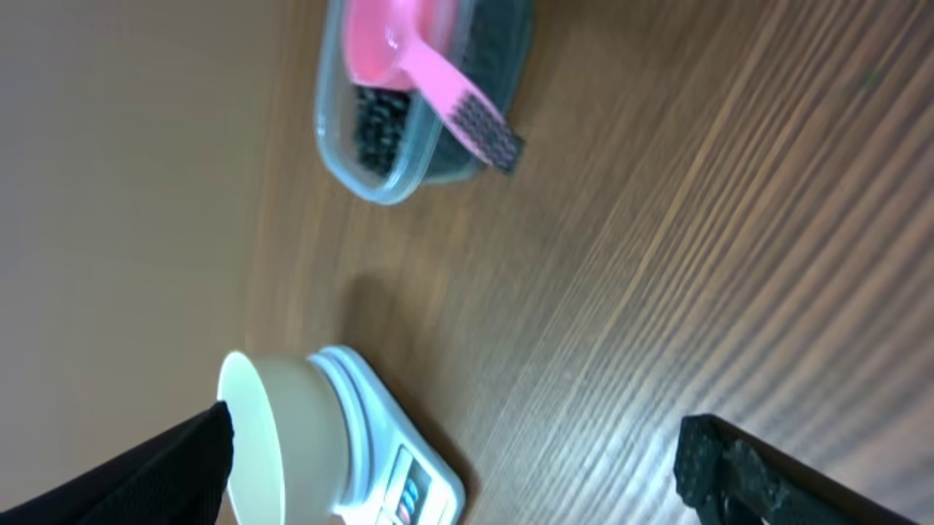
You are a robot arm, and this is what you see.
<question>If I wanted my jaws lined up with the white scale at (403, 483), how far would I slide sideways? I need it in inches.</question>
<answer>Best guess: 2 in left.</answer>
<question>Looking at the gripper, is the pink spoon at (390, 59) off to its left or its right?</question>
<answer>I'd say left.</answer>
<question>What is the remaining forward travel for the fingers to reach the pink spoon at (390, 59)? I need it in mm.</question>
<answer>186 mm.</answer>
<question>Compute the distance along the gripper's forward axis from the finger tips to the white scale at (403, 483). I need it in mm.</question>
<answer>Close to 183 mm.</answer>
